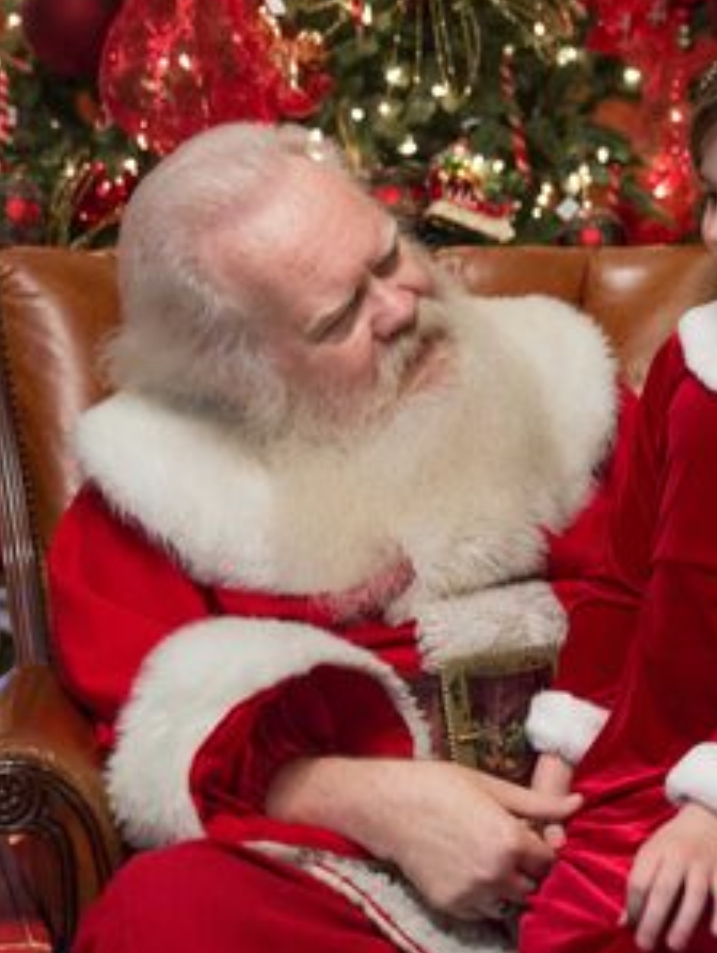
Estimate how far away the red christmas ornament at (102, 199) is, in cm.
337.5
